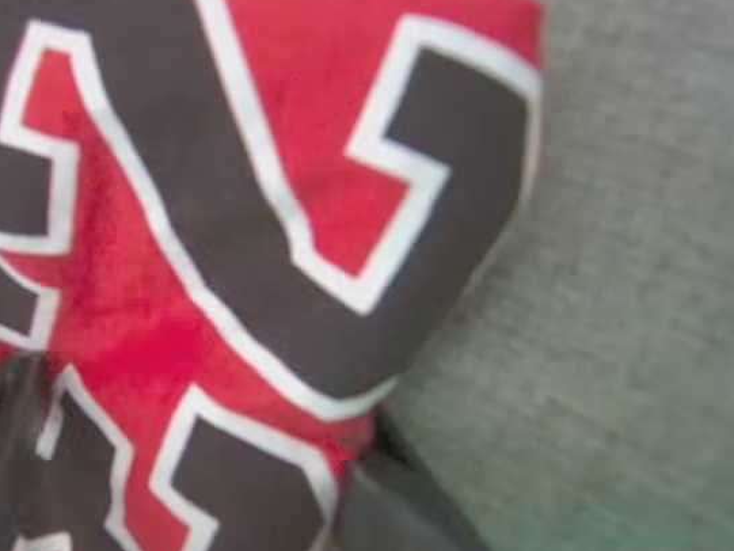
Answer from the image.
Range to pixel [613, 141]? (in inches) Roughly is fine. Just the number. 4
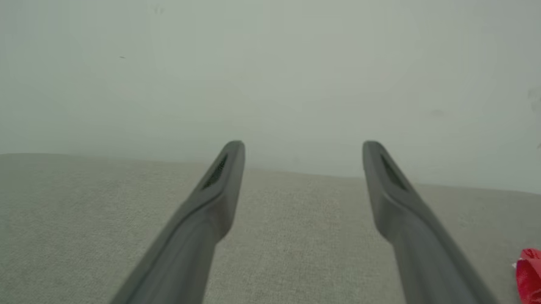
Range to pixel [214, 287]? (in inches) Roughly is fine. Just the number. 11
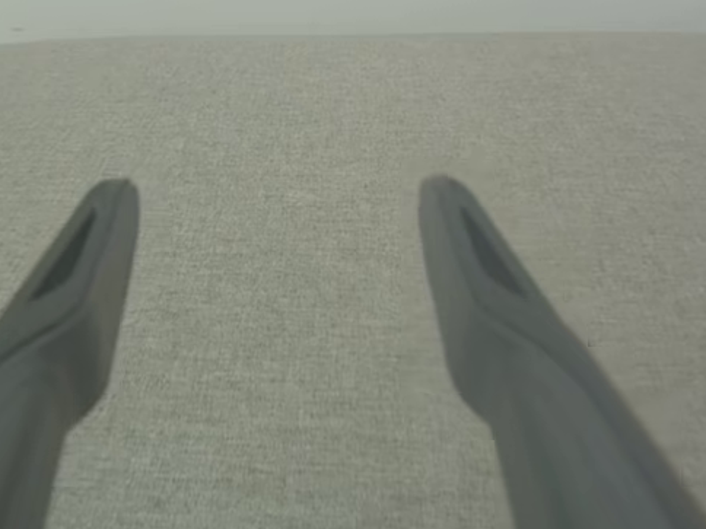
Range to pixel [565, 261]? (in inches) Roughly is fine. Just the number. 11
